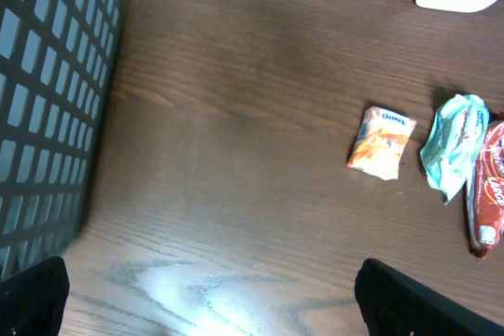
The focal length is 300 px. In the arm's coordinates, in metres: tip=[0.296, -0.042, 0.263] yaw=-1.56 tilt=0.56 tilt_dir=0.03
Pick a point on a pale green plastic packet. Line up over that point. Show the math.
Pale green plastic packet: pixel (453, 146)
Where the gripper would land: (210, 220)
Error right in the picture ≈ 0.264 m
Error up in the picture ≈ 0.085 m
Picture right, in the arm's axes = (cos(yaw), sin(yaw)) = (cos(-1.56), sin(-1.56)) = (0.011, -1.000)
Picture up, in the arm's axes = (-sin(yaw), cos(yaw)) = (1.000, 0.011)
Move = error right × picture right + error up × picture up = 0.264 × (0.011, -1.000) + 0.085 × (1.000, 0.011) = (0.088, -0.263) m
New position = tip + move = (0.296, -0.042) + (0.088, -0.263) = (0.384, -0.305) m
Length of the move = √(0.088² + (-0.263)²) = 0.277 m
Lined up to begin with (within 0.02 m)? 0.277 ≥ 0.02, so no
